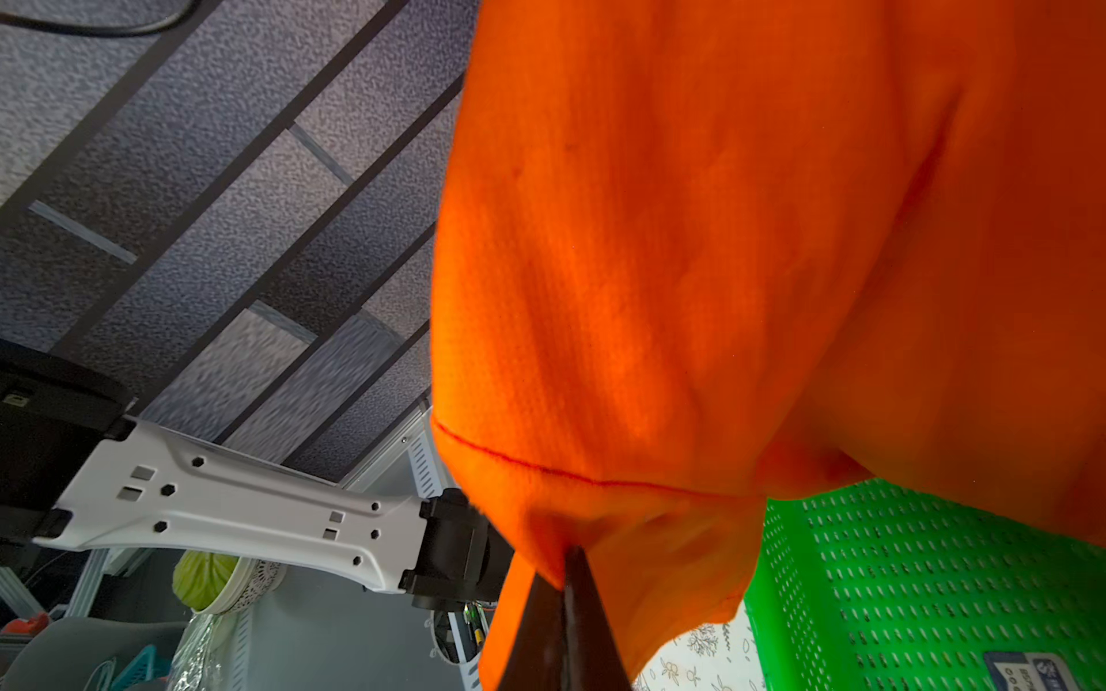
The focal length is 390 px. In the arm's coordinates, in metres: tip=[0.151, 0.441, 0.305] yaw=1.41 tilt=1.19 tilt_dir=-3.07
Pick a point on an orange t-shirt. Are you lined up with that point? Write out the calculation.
Orange t-shirt: at (769, 269)
Spot straight below the gripper: (750, 644)
Gap right in the picture ≈ 0.062 m
Gap up in the picture ≈ 0.035 m
Picture right, in the arm's axes = (cos(yaw), sin(yaw)) = (cos(1.41), sin(1.41)) = (0.160, 0.987)
Picture up, in the arm's axes = (-sin(yaw), cos(yaw)) = (-0.987, 0.160)
Move = gap right * picture right + gap up * picture up = 0.062 * (0.160, 0.987) + 0.035 * (-0.987, 0.160) = (-0.025, 0.067) m
Target = tip + move = (0.151, 0.441) + (-0.025, 0.067) = (0.126, 0.508) m
Distance to move = sqrt((-0.025)^2 + 0.067^2) = 0.072 m
Lined up (within 0.02 m)? 0.072 >= 0.02, so no
